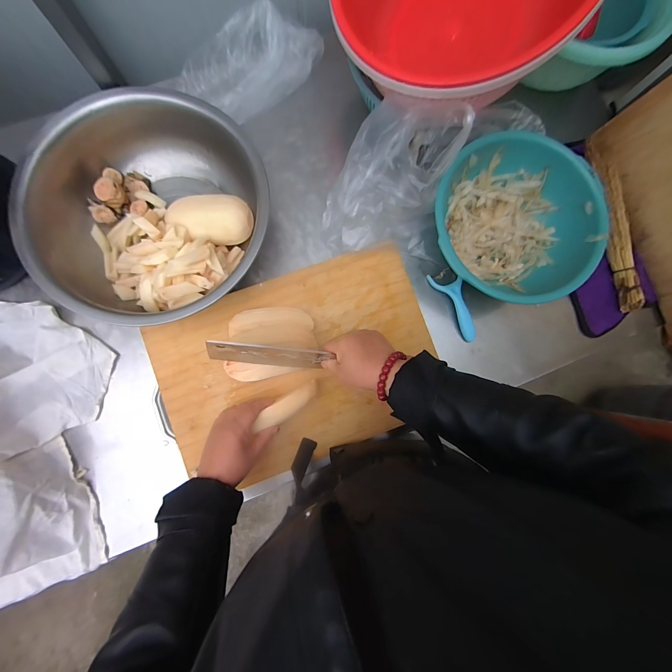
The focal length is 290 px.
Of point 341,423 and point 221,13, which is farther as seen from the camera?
point 221,13

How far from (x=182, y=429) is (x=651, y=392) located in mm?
1538

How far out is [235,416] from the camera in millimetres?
425

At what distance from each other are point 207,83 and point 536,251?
713 millimetres

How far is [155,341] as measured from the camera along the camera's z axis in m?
0.496

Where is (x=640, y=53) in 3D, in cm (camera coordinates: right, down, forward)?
(54.5, -50.4, 52.1)

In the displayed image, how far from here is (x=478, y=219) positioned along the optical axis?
1.839 feet

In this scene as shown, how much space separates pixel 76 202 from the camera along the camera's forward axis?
0.486 meters

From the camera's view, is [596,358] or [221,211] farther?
[596,358]

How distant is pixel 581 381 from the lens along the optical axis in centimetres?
130.8

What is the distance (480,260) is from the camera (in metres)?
0.538

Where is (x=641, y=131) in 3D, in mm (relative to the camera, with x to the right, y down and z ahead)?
(564, -378, 539)

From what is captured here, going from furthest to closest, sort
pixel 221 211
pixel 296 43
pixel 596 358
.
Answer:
pixel 596 358, pixel 296 43, pixel 221 211

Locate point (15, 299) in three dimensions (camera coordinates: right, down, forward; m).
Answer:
(-0.572, -0.066, 0.520)

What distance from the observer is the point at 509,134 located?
0.484 metres

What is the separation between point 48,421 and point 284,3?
0.907 m

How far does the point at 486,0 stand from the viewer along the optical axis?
0.483 meters

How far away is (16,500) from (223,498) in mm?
339

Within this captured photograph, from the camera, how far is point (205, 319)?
0.507 metres

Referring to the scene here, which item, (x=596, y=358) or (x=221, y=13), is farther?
(x=596, y=358)

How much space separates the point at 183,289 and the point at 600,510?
55.5 cm

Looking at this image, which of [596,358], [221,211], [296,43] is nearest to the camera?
[221,211]

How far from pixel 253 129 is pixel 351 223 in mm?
289
